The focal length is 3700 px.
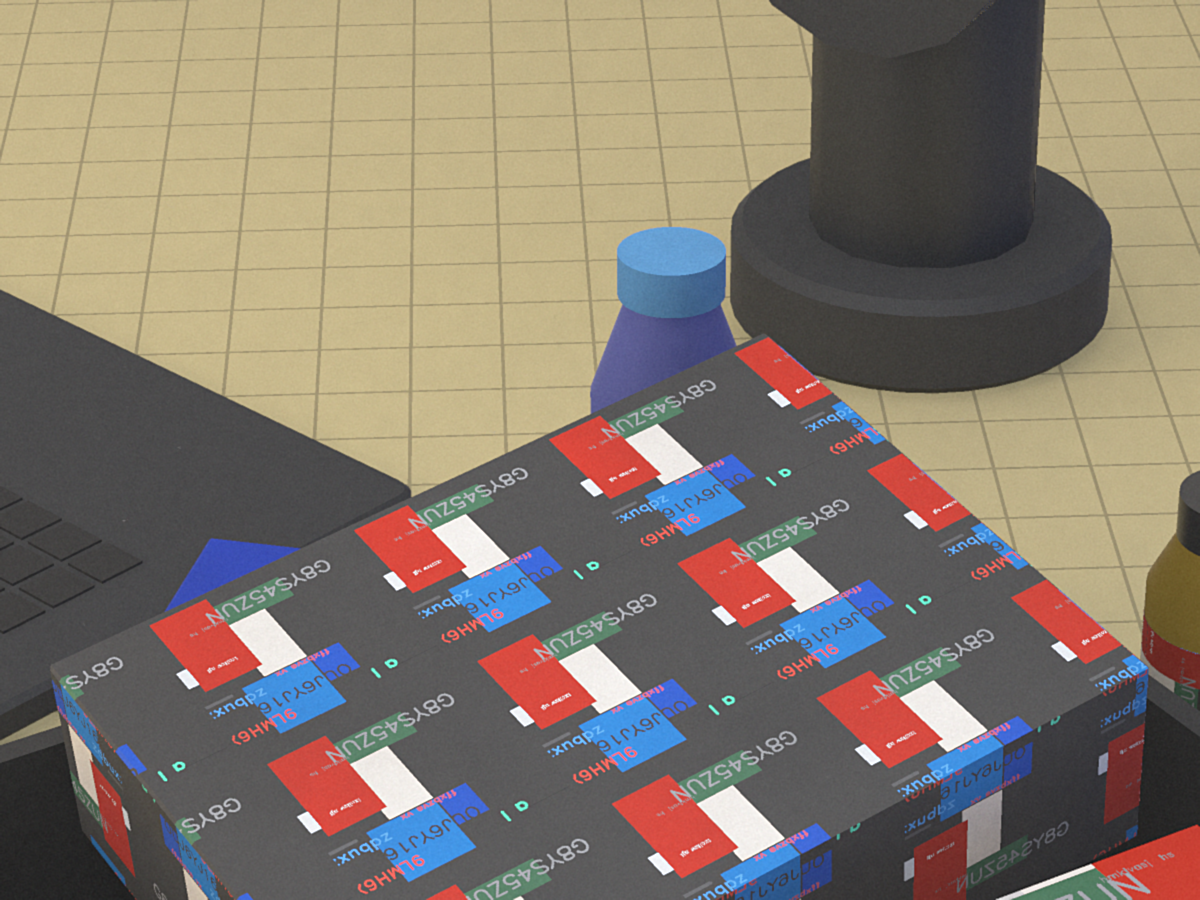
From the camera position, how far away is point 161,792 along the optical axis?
855 millimetres

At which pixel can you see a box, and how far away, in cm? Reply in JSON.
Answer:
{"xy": [623, 683], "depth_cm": 87.5}

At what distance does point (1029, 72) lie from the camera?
122.6 centimetres

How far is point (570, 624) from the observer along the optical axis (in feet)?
2.923

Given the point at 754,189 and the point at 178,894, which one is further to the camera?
the point at 754,189

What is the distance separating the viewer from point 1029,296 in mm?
1228

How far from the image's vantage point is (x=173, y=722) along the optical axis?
2.860ft

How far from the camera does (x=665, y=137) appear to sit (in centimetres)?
141.8

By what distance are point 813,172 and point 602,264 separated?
0.099m

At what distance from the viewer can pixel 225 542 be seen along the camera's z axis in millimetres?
1064

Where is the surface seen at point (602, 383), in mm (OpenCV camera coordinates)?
(1, -18, 1027)

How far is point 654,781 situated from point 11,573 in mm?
332

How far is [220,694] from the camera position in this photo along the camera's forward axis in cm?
87.8

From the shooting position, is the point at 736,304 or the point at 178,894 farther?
the point at 736,304

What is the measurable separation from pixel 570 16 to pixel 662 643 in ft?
2.217

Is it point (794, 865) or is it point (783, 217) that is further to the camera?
point (783, 217)

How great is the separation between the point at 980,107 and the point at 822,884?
0.436 m

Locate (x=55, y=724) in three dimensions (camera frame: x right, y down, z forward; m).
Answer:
(-0.157, 0.079, 1.071)
